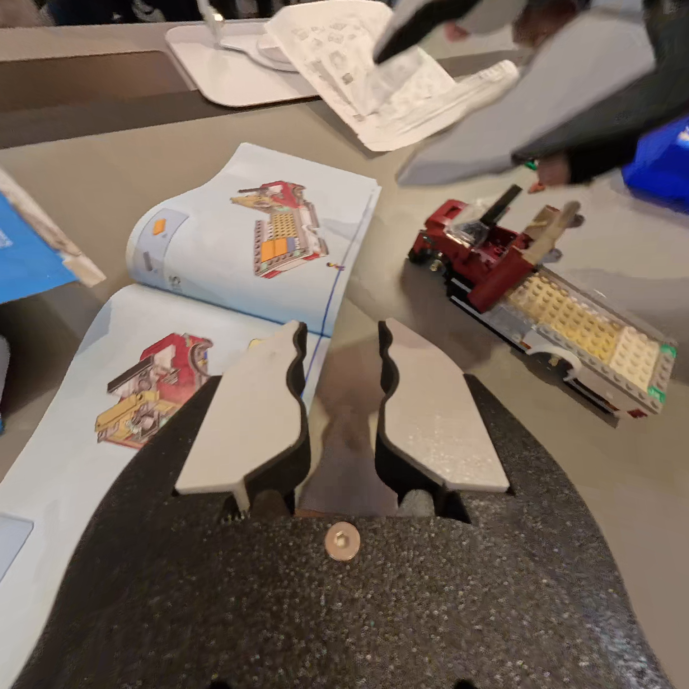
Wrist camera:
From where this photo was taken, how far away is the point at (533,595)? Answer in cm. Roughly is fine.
4 cm
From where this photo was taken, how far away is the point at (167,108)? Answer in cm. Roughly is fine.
27 cm
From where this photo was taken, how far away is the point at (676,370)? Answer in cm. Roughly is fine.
22 cm
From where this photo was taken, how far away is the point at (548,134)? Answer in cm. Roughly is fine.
10 cm
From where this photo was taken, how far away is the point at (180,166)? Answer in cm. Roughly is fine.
24 cm
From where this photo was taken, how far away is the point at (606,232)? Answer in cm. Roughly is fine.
28 cm
